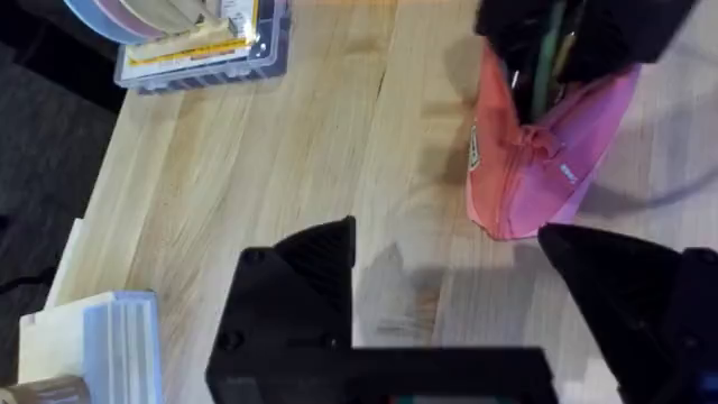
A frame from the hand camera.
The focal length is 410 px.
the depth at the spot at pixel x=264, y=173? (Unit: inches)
16.2 in
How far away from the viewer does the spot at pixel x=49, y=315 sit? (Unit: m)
0.380 m
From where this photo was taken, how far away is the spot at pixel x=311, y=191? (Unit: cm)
39.0 cm
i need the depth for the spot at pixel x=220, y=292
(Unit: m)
0.393 m
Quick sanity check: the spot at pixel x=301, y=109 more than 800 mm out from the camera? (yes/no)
no
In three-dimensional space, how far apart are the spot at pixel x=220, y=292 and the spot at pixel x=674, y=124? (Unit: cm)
41.1 cm
